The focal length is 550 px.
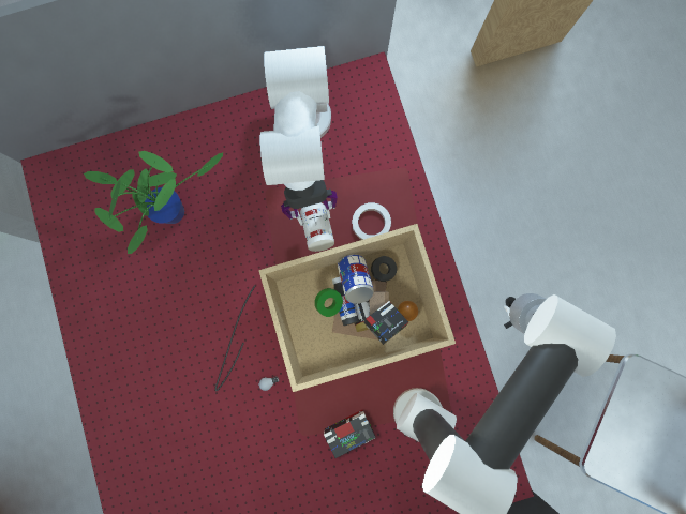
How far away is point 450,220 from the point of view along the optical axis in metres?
2.39

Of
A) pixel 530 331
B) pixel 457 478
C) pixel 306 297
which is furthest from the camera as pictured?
pixel 306 297

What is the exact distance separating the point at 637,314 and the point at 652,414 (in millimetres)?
613

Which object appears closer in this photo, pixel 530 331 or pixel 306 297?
pixel 530 331

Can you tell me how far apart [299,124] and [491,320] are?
1.56m

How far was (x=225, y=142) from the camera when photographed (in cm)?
158.7

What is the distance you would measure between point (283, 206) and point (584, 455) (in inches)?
52.43

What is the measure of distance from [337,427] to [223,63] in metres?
0.99

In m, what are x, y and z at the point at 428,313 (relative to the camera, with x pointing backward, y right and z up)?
(-1.478, 0.228, -0.151)

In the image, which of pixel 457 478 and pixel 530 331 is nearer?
pixel 457 478

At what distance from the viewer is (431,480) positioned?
33.74 inches

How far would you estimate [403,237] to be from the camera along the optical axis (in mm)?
1407

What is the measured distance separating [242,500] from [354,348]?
0.50 metres

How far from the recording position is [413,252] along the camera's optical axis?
1429mm

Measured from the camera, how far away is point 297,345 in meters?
1.51

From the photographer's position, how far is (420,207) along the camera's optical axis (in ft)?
5.13

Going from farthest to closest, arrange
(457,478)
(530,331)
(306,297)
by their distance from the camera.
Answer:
(306,297) → (530,331) → (457,478)

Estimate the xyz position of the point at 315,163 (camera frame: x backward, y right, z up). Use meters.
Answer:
(-1.050, -0.053, 0.180)

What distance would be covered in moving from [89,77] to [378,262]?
856 millimetres

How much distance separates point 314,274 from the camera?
1.53 metres

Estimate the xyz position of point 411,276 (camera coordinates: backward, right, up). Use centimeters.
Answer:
(-153.6, 19.0, -5.5)

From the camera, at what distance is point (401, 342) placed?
4.964 ft
